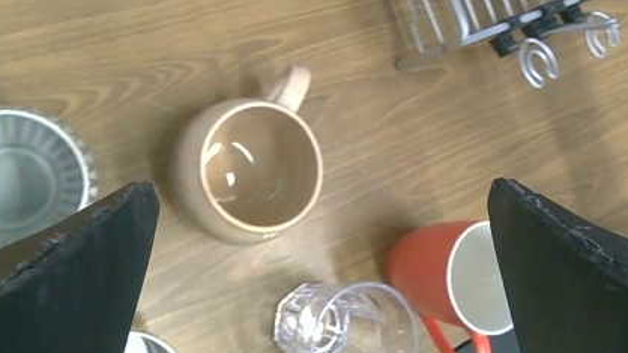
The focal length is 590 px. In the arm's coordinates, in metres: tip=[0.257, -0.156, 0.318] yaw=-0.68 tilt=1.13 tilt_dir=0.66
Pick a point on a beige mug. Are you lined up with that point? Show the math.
Beige mug: pixel (248, 171)
Going straight down, the gripper lands at: (138, 216)
Offset right in the image ≈ 0.079 m
Offset up in the image ≈ 0.034 m
Image right, in the arm's axes = (cos(yaw), sin(yaw)) = (cos(-0.68), sin(-0.68)) = (0.778, -0.629)
Image up, in the arm's axes = (-sin(yaw), cos(yaw)) = (0.629, 0.778)
Move = offset right * image right + offset up * image up = 0.079 * (0.778, -0.629) + 0.034 * (0.629, 0.778) = (0.083, -0.023) m
Goal = tip + move = (0.257, -0.156) + (0.083, -0.023) = (0.340, -0.179) m
Length of the move = sqrt(0.083^2 + (-0.023)^2) = 0.086 m
Lined up (within 0.02 m)? 0.086 >= 0.02, so no
